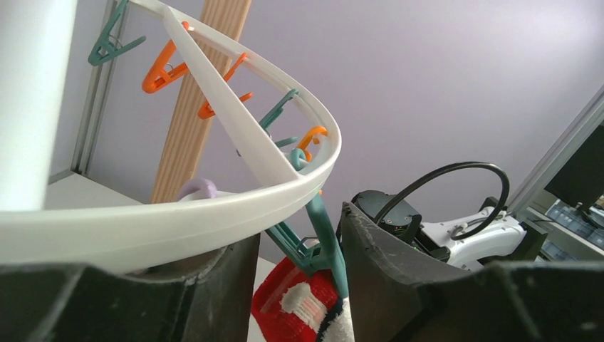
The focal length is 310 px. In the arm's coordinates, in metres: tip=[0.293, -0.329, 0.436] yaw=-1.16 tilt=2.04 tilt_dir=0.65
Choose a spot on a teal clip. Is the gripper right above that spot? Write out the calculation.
Teal clip: at (321, 256)
Spot straight below the gripper: (287, 233)
Gap right in the image ~ 0.017 m
Gap up in the image ~ -0.011 m
Image right, in the arm's axes = (cos(yaw), sin(yaw)) = (cos(-1.16), sin(-1.16)) = (0.399, -0.917)
Image up, in the arm's axes = (-sin(yaw), cos(yaw)) = (0.917, 0.399)
Move = gap right * image right + gap up * image up = 0.017 * (0.399, -0.917) + (-0.011) * (0.917, 0.399) = (-0.003, -0.020) m
New position = tip + move = (0.293, -0.329) + (-0.003, -0.020) = (0.290, -0.349) m
Length of the move = sqrt((-0.003)**2 + (-0.020)**2) = 0.02022 m
Lined up (within 0.02 m)? 0.02022 >= 0.02, so no
